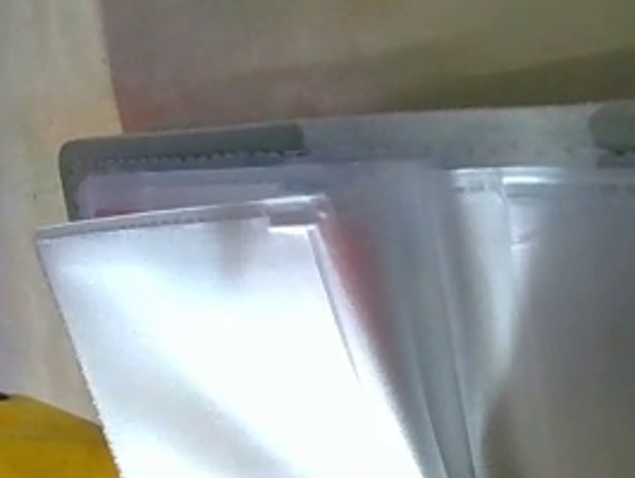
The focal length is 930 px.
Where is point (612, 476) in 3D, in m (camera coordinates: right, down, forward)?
(0.023, 0.019, 0.071)

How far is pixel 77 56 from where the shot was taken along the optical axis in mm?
153

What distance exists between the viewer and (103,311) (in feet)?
0.373

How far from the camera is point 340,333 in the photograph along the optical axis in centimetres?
9.1

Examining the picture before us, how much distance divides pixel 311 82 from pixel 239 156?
0.72 inches

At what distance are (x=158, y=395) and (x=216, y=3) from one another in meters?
0.047

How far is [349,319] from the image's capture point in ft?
0.293

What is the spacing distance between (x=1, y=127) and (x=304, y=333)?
4.82 inches

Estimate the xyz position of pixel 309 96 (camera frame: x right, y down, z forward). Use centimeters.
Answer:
(-0.1, -1.5, 10.1)

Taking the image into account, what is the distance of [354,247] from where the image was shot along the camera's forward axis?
0.087 metres

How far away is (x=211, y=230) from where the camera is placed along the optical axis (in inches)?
3.87

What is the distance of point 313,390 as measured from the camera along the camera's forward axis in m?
0.097

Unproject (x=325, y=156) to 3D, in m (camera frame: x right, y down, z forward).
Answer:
(0.001, -0.008, 0.098)

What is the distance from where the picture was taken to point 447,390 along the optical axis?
8.5cm

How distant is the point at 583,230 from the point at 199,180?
61 millimetres

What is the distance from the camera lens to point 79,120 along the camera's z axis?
0.159 metres

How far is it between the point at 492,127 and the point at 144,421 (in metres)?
0.062

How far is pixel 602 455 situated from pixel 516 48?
3.3cm
